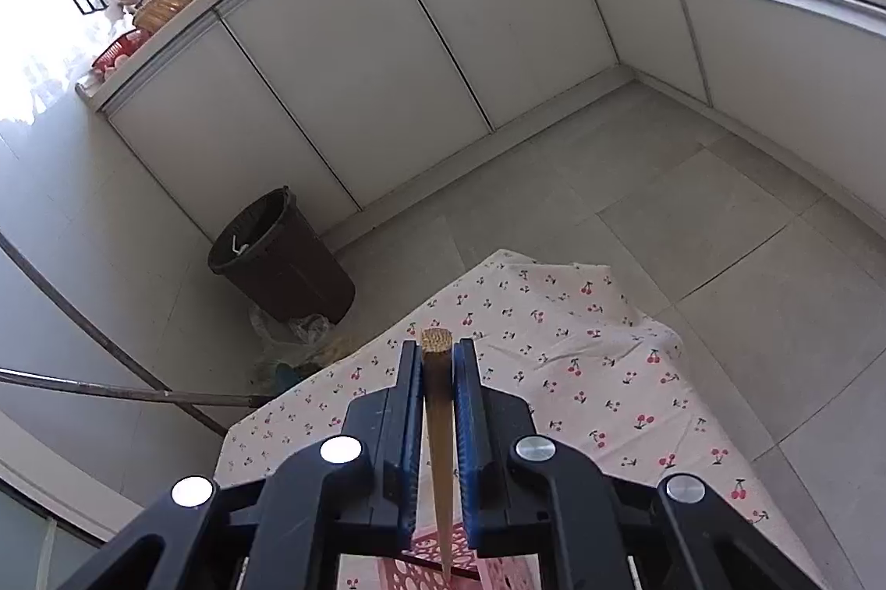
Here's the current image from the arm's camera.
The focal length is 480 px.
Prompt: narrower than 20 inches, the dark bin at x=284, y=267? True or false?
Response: True.

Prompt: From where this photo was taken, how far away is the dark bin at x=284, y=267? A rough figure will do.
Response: About 39 inches.

